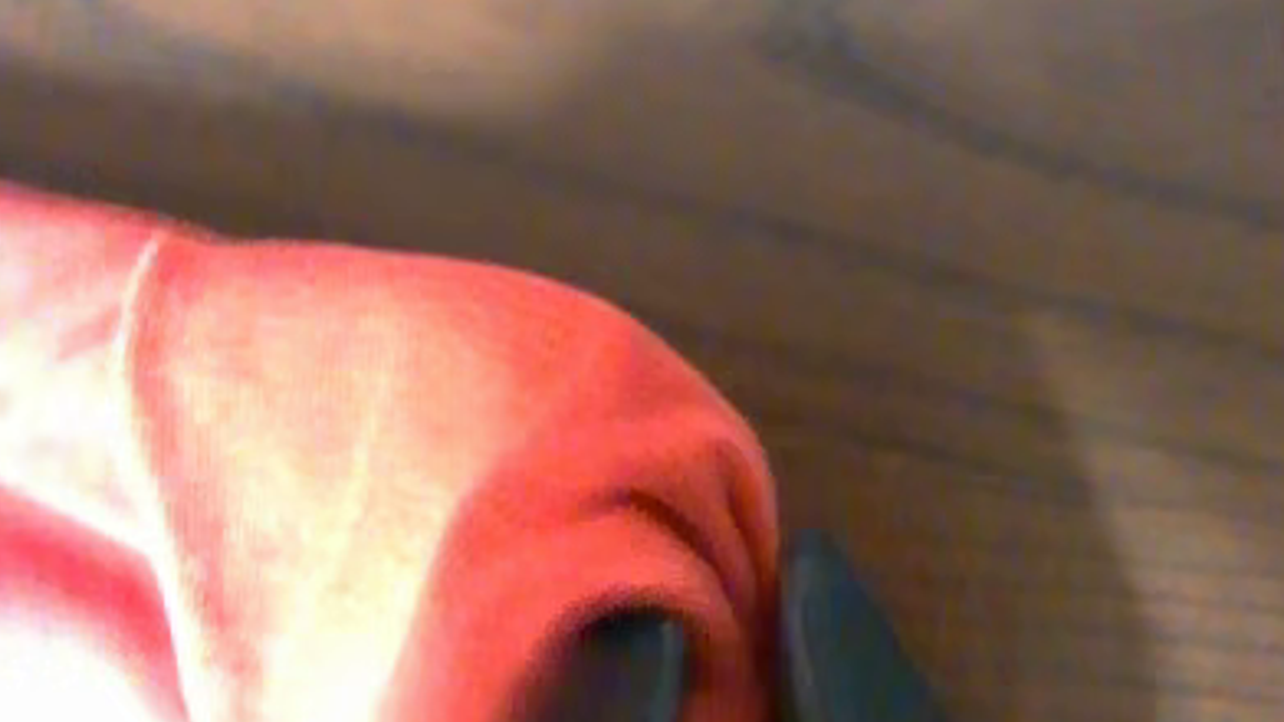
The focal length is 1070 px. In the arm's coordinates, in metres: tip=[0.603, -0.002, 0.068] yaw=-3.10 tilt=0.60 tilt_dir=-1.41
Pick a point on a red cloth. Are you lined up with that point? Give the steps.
Red cloth: pixel (178, 507)
Going straight down, the gripper lands at: (765, 523)
Offset right in the picture ≈ -0.093 m
Offset up in the picture ≈ 0.001 m
Picture right, in the arm's axes = (cos(yaw), sin(yaw)) = (cos(-3.10), sin(-3.10)) = (-0.999, -0.042)
Picture up, in the arm's axes = (-sin(yaw), cos(yaw)) = (0.042, -0.999)
Move = offset right × picture right + offset up × picture up = -0.093 × (-0.999, -0.042) + 0.001 × (0.042, -0.999) = (0.093, 0.003) m
Goal = tip + move = (0.603, -0.002) + (0.093, 0.003) = (0.696, 0.001) m
Distance to move = √(0.093² + 0.003²) = 0.093 m
Lined up (within 0.02 m)? 0.093 ≥ 0.02, so no
